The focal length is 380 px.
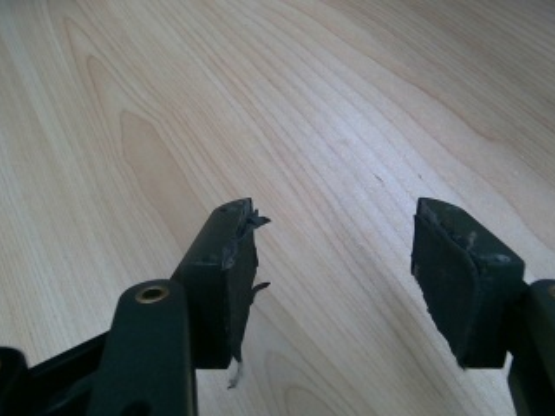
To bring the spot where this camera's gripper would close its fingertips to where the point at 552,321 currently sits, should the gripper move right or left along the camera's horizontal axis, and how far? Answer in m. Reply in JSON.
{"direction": "right", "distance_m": 0.027}

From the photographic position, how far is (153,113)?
0.711 feet

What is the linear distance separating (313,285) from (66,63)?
0.726ft

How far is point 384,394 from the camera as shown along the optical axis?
0.135m

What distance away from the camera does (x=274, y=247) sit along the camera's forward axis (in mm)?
168

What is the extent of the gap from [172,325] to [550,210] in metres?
0.146

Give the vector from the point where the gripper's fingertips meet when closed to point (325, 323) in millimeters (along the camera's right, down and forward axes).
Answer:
(2, 40, 38)

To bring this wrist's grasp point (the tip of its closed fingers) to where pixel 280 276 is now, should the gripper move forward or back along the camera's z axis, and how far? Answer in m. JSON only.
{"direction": "forward", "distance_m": 0.051}

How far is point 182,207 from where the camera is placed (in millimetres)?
189

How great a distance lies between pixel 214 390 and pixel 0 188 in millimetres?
178

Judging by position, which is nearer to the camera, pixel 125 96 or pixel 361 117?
pixel 361 117

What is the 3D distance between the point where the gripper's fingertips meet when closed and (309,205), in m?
0.059

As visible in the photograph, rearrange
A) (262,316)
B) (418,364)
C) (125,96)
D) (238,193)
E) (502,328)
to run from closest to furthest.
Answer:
1. (502,328)
2. (418,364)
3. (262,316)
4. (238,193)
5. (125,96)

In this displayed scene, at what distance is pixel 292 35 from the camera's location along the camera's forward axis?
20.8 centimetres

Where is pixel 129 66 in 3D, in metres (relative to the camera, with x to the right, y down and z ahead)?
(-0.090, -0.087, 0.237)

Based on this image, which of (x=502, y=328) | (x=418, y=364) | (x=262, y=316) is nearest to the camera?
(x=502, y=328)

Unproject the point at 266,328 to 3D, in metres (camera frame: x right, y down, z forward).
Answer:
(-0.004, 0.050, 0.156)

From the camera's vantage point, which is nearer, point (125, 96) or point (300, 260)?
point (300, 260)

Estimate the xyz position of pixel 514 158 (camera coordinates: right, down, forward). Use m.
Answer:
(0.099, -0.021, 0.150)

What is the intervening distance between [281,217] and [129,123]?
111 millimetres

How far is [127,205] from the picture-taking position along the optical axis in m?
0.199

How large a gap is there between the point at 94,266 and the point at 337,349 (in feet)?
0.411

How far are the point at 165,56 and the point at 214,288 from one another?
0.199 m

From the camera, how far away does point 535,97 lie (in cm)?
15.6

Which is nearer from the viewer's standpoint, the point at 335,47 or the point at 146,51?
the point at 335,47

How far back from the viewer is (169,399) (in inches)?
1.92

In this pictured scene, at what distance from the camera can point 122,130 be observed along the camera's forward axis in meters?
0.219
